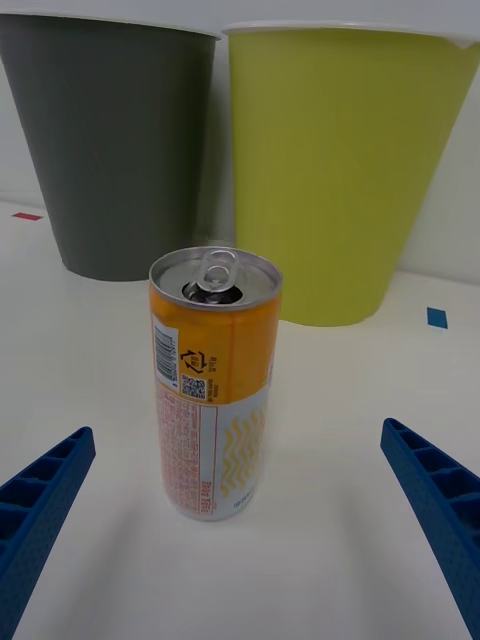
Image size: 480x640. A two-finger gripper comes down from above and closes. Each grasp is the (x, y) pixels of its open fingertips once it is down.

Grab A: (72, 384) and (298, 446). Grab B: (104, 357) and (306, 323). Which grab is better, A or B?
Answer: B

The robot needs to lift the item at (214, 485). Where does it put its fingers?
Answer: [[126, 333], [302, 340]]

